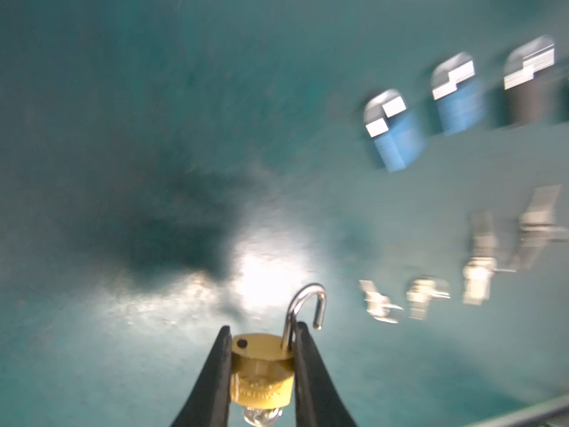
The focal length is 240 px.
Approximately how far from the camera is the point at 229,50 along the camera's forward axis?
11.2 cm

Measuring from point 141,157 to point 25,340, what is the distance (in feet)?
0.32

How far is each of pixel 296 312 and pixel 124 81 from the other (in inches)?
4.65

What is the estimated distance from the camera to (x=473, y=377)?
269mm

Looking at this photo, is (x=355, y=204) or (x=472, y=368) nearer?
(x=355, y=204)

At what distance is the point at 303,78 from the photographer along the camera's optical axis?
0.430ft

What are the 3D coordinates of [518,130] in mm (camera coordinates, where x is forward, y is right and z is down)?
(217, 190, -64)

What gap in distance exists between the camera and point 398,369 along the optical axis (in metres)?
0.22

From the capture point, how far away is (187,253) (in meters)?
0.12

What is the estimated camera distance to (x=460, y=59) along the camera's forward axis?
6.91 inches

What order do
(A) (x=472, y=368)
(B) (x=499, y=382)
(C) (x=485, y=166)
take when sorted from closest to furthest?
(C) (x=485, y=166)
(A) (x=472, y=368)
(B) (x=499, y=382)

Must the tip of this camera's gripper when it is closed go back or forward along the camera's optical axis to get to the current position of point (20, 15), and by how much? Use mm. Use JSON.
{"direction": "back", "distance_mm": 17}

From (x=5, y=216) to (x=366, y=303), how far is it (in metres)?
0.21

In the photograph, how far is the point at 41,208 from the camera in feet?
0.30

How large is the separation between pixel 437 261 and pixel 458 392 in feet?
0.49

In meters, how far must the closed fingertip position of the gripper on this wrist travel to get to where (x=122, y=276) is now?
0.07

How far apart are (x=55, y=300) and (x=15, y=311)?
1.5 cm

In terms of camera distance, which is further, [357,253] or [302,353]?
[357,253]

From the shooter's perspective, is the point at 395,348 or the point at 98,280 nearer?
the point at 98,280

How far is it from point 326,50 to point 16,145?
0.502 feet

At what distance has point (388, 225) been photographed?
17.9cm

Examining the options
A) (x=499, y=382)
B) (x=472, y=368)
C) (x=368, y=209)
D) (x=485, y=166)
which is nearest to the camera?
(x=368, y=209)

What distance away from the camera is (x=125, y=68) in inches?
3.77

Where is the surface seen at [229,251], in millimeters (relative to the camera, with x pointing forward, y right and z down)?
(133, -32, 20)

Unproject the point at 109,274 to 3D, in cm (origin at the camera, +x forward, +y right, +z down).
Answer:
(11.0, -8.7, 2.8)

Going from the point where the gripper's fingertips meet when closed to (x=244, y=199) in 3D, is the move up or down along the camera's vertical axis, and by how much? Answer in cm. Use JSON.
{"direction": "up", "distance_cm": 5.5}

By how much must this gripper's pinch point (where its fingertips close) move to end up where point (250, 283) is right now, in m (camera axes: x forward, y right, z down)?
(0.048, -0.009, -0.009)
